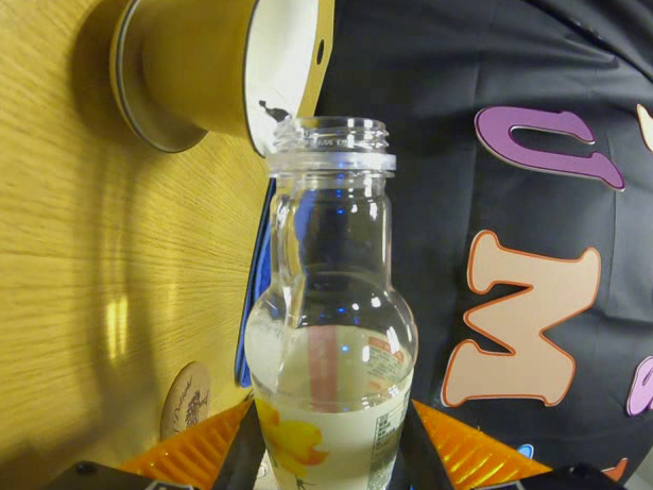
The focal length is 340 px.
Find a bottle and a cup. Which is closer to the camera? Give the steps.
Bottle: at (329, 335), depth ≈ 9.4 cm
Cup: at (230, 34), depth ≈ 6.9 cm
Depths: 6.9 < 9.4
Closer: cup
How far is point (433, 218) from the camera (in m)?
0.589
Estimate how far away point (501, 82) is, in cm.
59.8
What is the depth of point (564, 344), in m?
0.547
